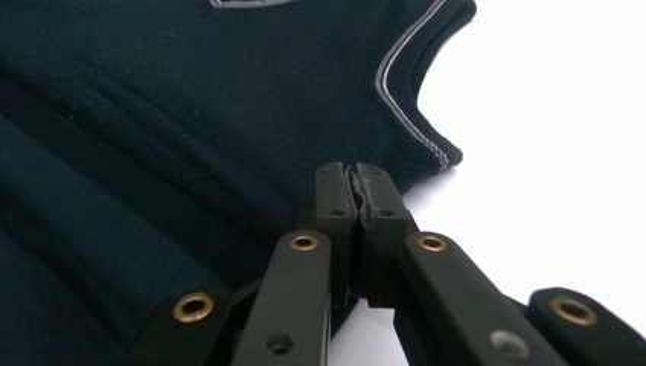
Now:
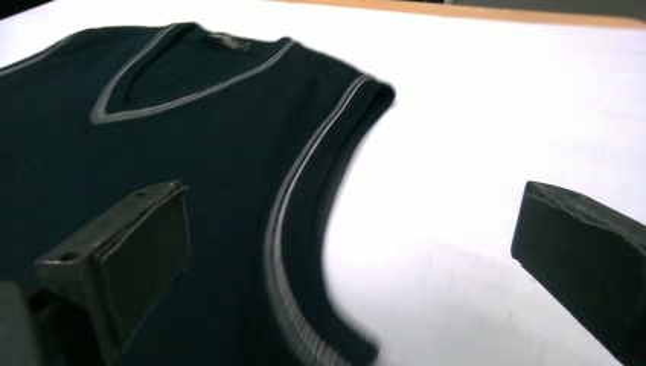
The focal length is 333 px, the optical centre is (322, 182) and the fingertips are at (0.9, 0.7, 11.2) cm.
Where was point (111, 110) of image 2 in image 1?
[226, 0]
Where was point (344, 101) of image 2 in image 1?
[432, 10]
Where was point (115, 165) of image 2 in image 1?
[239, 37]
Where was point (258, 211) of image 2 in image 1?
[365, 69]
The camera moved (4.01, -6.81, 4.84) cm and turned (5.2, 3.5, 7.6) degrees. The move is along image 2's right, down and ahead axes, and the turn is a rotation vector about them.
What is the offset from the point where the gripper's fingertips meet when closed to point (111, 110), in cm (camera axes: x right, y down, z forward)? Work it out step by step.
Match in image 1: (226, 0)
Lens distortion: small
Without the rotation = (226, 0) rotated by (-5.2, -3.5, -7.6) degrees = (187, 49)
Parallax in x = 187 - 111 = 76 px
Pixels from centre = 187 - 322 = -135 px
Depth = (focal length · move right - pixels from centre · move ahead) / parallax = (333 · 4.01 - (-135) · 4.84) / 76 = (1335.33 - (-653.4)) / 76 = 1988.73 / 76 = 26.2 cm
Right of the camera ≈ -16.8 cm
Down from the camera ≈ -5.7 cm
From the fingertips = (right, down, depth) - fingertips = (-16.8, -5.7, 26.2) - (0.9, 0.7, 11.2) = (-17.7, -6.4, 15.0) cm
Is that point where the fingertips would close? no
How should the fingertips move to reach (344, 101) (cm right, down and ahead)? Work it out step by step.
Match in image 1: (432, 10)
Lens distortion: small
Without the rotation = (432, 10) rotated by (-5.2, -3.5, -7.6) degrees = (386, 38)
Parallax in y = 38 - 101 = -63 px
Pixels from centre = 38 - 182 = -144 px
Depth = (focal length · move down - pixels from centre · move ahead) / parallax = (333 · (-6.81) - (-144) · 4.84) / (-63) = (-2267.73 - (-696.96)) / (-63) = -1570.77 / (-63) = 24.9 cm
Right of the camera = (x - centre x) · depth / focal length = (344 - 322) · 24.9 / 333 = 1.6 cm
Down from the camera = (y - centre y) · depth / focal length = (101 - 182) · 24.9 / 333 = -6.1 cm
From the fingertips = (right, down, depth) - fingertips = (1.6, -6.1, 24.9) - (0.9, 0.7, 11.2) = (0.7, -6.8, 13.7) cm
Is that point where the fingertips would close? no
